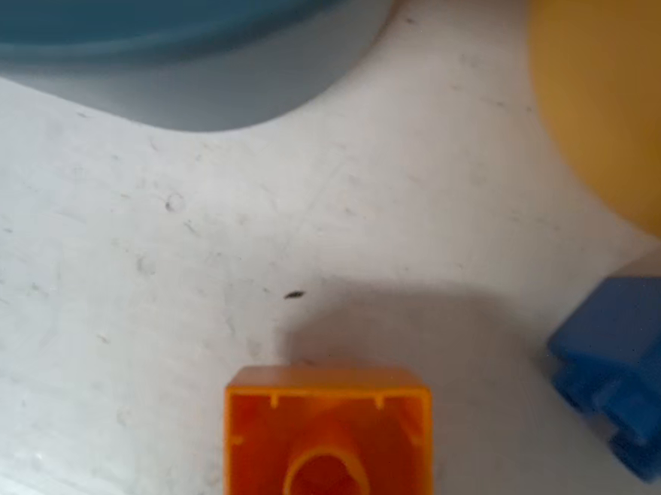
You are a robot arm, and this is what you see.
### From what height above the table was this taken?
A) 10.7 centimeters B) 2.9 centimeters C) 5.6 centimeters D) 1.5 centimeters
A

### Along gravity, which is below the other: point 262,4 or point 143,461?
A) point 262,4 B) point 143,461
B

